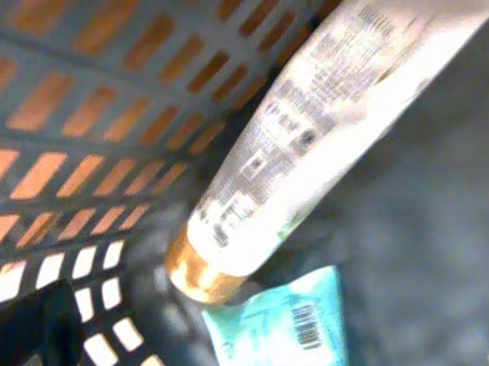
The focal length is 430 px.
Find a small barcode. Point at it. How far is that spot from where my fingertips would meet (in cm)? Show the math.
Where the fingertips would meet: pixel (291, 301), depth ≈ 9.5 cm
Small barcode: pixel (307, 326), depth ≈ 25.0 cm
Ahead = object depth − fingertip depth = 25.0 − 9.5 = 15.5 cm
Right of the fingertips ≈ 0.8 cm
Down from the fingertips ≈ 6.9 cm
Straight-line distance = √(ahead² + right² + down²) = √(15.5² + 0.8² + 6.9²) = 17.0 cm
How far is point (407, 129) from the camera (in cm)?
25.1
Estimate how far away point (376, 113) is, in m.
0.209
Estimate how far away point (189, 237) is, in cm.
24.6
